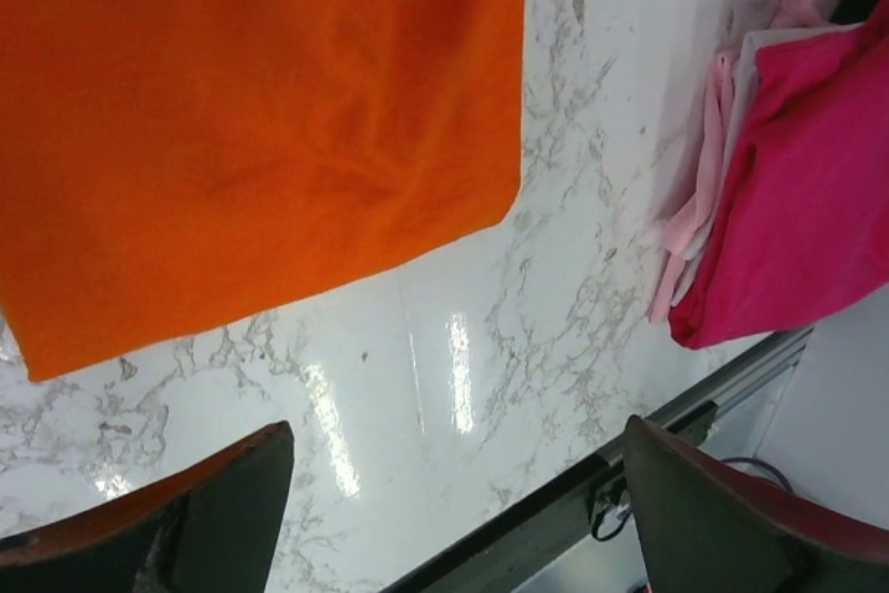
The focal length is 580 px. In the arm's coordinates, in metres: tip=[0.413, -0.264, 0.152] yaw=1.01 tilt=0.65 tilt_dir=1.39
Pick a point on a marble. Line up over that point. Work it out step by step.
Marble: pixel (439, 385)
Spot straight below the gripper: (297, 268)
Offset right in the picture ≈ 0.086 m
Offset up in the picture ≈ -0.128 m
Picture right, in the arm's axes = (cos(yaw), sin(yaw)) = (cos(1.01), sin(1.01)) = (0.532, 0.847)
Picture up, in the arm's axes = (-sin(yaw), cos(yaw)) = (-0.847, 0.532)
Move = offset right × picture right + offset up × picture up = 0.086 × (0.532, 0.847) + (-0.128) × (-0.847, 0.532) = (0.154, 0.005) m
Target = tip + move = (0.413, -0.264) + (0.154, 0.005) = (0.567, -0.259) m
Length of the move = √(0.154² + 0.005²) = 0.154 m
Already lined up (within 0.02 m)? 0.154 ≥ 0.02, so no
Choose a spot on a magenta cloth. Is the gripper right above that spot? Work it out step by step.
Magenta cloth: pixel (823, 179)
Spot straight below the gripper: (297, 268)
Offset right in the picture ≈ 0.324 m
Offset up in the picture ≈ -0.025 m (as if seen from straight overhead; perspective puts the point's pixel above the landing spot)
Picture right, in the arm's axes = (cos(yaw), sin(yaw)) = (cos(1.01), sin(1.01)) = (0.532, 0.847)
Picture up, in the arm's axes = (-sin(yaw), cos(yaw)) = (-0.847, 0.532)
Move = offset right × picture right + offset up × picture up = 0.324 × (0.532, 0.847) + (-0.025) × (-0.847, 0.532) = (0.194, 0.261) m
Target = tip + move = (0.413, -0.264) + (0.194, 0.261) = (0.607, -0.003) m
Length of the move = √(0.194² + 0.261²) = 0.325 m
Lined up (within 0.02 m)? 0.325 ≥ 0.02, so no
